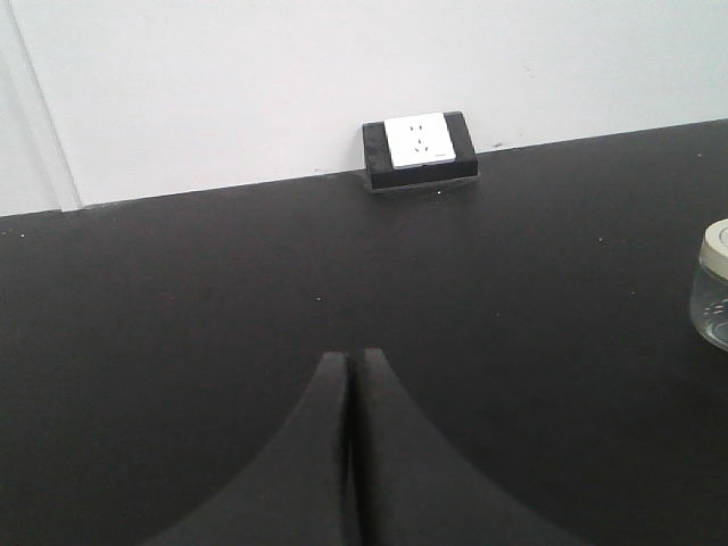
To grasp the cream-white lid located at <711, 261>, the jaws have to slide right.
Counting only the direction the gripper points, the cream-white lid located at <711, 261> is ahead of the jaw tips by 0.254 m.
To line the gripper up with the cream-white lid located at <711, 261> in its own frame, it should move 0.252 m to the right and 0.082 m down.
